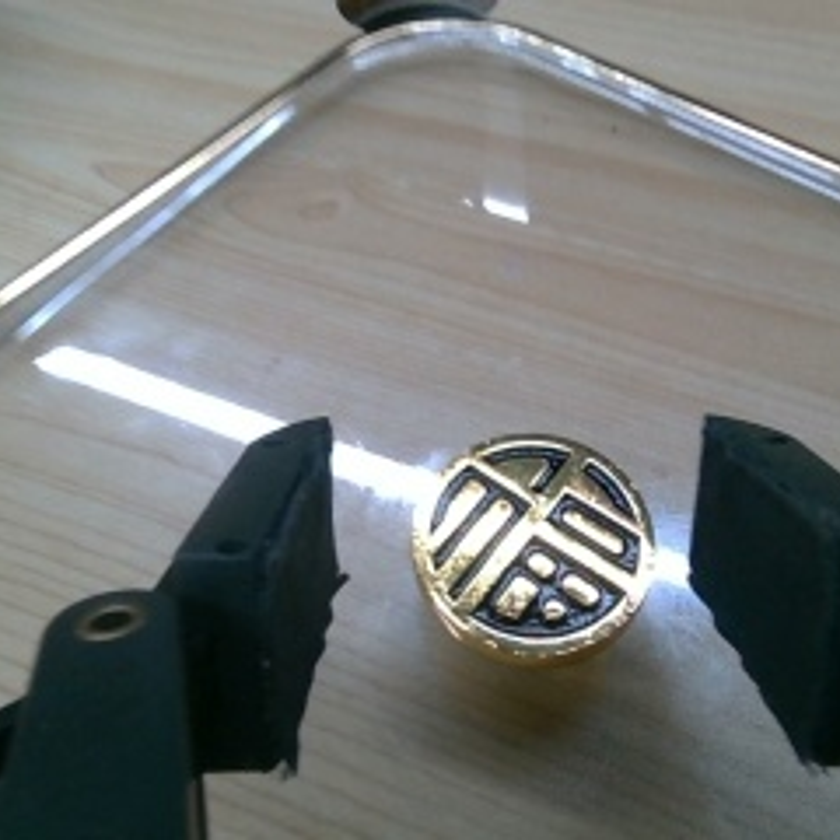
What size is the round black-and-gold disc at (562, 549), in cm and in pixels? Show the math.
Physical size ≈ 3.2 cm
Endpoints: (414, 549), (652, 549)
Size in pixels = 652 - 414 = 238 px
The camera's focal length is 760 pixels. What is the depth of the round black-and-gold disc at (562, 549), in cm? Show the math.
Distance = focal length · physical size / size in pixels = 760 · 3.2 / 238 = 10.2 cm
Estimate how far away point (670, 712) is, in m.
0.12
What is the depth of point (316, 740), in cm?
11.7
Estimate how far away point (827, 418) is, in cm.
14.4
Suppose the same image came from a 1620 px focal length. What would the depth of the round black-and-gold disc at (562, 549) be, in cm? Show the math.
Distance = focal length · physical size / size in pixels = 1620 · 3.2 / 238 = 21.8 cm
